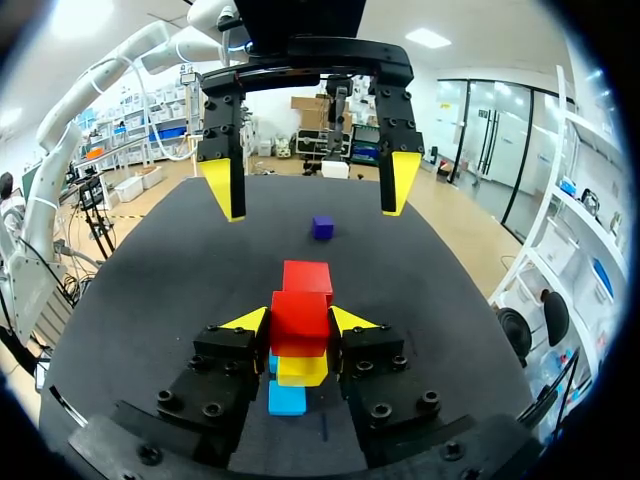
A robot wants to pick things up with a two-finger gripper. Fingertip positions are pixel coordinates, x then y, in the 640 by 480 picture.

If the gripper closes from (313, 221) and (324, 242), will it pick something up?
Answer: Yes

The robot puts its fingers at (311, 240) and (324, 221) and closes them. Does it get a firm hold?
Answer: Yes

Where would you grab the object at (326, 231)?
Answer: [[307, 231], [336, 230]]

